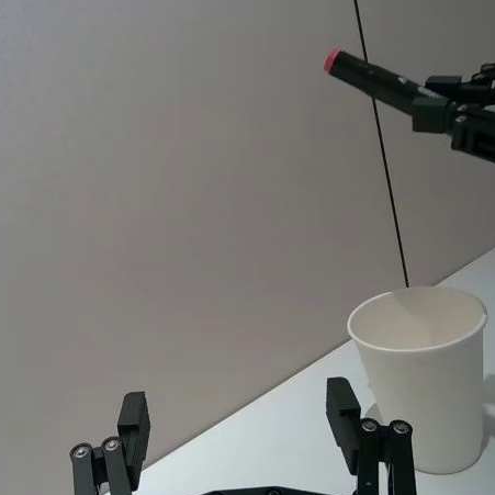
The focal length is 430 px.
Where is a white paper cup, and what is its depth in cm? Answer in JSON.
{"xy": [417, 336], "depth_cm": 33.0}
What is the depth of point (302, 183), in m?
0.434
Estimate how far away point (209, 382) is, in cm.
41.2
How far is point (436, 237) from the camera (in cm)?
54.3
